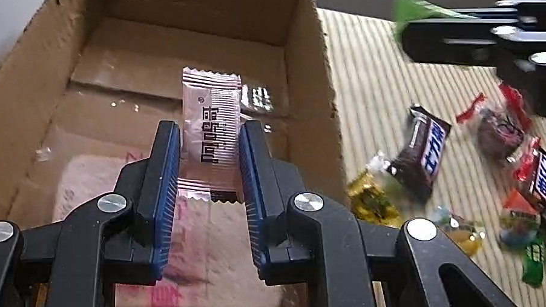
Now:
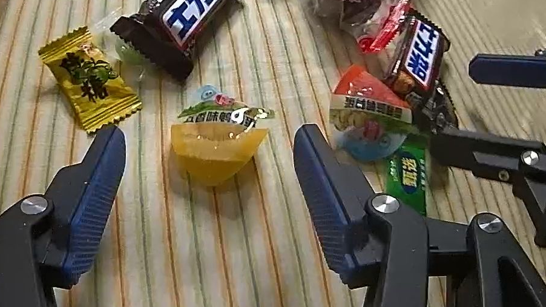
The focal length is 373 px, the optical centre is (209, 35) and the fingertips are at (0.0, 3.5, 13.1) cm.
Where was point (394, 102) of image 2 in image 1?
[532, 211]
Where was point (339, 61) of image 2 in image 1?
[498, 184]
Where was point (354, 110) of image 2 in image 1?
[514, 218]
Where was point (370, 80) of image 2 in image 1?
[521, 198]
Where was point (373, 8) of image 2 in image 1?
[519, 147]
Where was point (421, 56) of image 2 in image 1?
[543, 179]
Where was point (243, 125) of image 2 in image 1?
[471, 232]
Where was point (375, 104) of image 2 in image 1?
[523, 213]
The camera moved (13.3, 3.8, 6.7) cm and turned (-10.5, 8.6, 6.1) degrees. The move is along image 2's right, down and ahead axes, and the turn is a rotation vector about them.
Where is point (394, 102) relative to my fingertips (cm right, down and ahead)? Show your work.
Match in image 1: (532, 211)
Lens distortion: too large to triangulate
Depth by eye ≈ 15.8 cm
Right of the camera ≈ 8.7 cm
Down from the camera ≈ 3.1 cm
Offset = (right, down, depth) − fingertips = (8.7, 3.1, 15.8) − (0.0, 3.5, 13.1) = (8.7, -0.4, 2.7) cm
Between the fingers? no
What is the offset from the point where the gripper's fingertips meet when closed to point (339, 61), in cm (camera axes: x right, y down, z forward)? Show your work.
Match in image 1: (498, 184)
Lens distortion: too large to triangulate
Depth by eye ≈ 19.5 cm
Right of the camera ≈ 7.1 cm
Down from the camera ≈ 1.4 cm
Offset = (right, down, depth) − fingertips = (7.1, 1.4, 19.5) − (0.0, 3.5, 13.1) = (7.1, -2.1, 6.4) cm
Between the fingers? no
